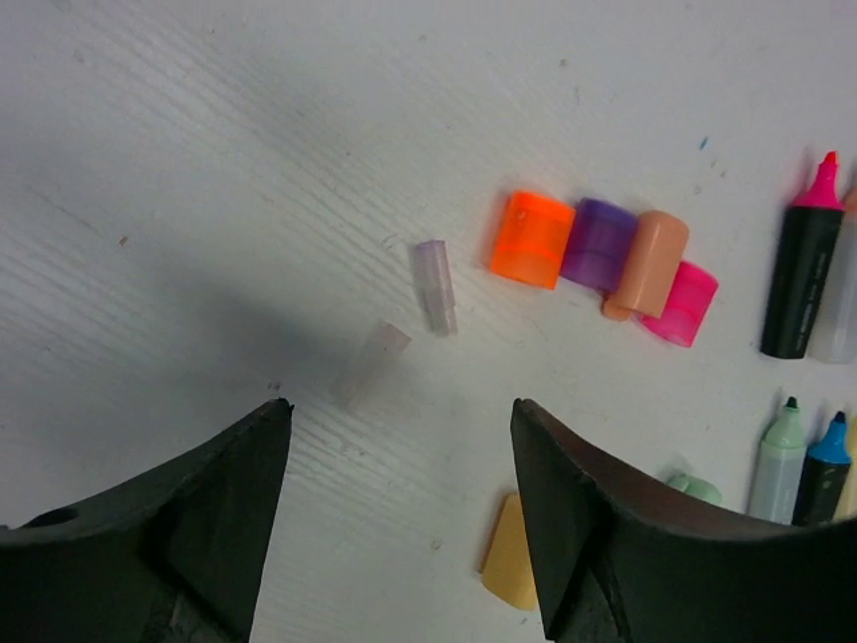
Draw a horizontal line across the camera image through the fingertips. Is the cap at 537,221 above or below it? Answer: The cap at 537,221 appears above the fingertips in the camera image.
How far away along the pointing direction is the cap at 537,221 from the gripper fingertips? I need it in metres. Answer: The cap at 537,221: 0.068 metres.
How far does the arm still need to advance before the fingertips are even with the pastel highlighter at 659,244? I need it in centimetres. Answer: 7.5 centimetres forward.
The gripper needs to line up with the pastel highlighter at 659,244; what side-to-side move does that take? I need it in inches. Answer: Estimate: 3.7 inches to the right.
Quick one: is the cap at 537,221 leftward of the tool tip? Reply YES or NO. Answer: NO
